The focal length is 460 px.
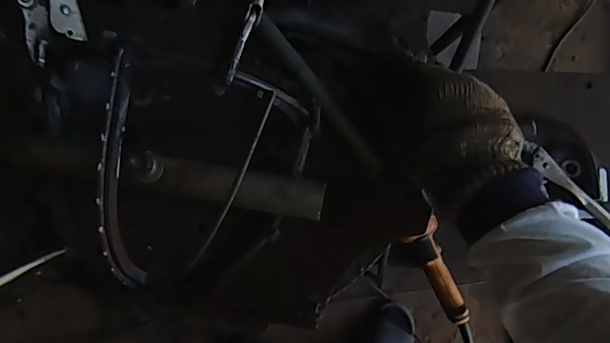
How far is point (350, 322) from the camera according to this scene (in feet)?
3.566

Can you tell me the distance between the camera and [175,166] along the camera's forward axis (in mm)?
387

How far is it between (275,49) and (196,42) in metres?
0.096

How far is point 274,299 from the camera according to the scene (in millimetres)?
410

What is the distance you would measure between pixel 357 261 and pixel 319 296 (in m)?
0.046

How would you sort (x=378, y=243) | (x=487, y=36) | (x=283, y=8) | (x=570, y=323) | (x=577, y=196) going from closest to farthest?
1. (x=570, y=323)
2. (x=378, y=243)
3. (x=283, y=8)
4. (x=577, y=196)
5. (x=487, y=36)

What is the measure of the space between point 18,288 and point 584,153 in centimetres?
72.3

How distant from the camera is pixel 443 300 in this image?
0.646m

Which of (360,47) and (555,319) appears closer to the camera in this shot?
(555,319)

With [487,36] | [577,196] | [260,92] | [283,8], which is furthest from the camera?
[487,36]

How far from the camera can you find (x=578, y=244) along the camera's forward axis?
0.967ft

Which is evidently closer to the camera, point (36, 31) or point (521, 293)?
point (521, 293)

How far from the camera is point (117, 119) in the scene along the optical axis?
0.326m

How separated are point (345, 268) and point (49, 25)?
12.29 inches

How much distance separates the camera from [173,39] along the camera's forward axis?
18.41 inches

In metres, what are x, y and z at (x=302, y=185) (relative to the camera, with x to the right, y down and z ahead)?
(-0.002, 0.011, 0.371)

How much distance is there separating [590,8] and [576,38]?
96mm

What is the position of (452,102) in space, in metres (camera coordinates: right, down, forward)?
(0.113, -0.053, 0.350)

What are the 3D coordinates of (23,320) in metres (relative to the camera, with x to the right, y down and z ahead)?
(-0.774, 0.408, 1.256)

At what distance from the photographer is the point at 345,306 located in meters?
1.103

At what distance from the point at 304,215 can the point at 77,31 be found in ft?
0.777

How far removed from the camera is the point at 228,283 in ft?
1.308

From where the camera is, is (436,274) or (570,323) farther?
(436,274)
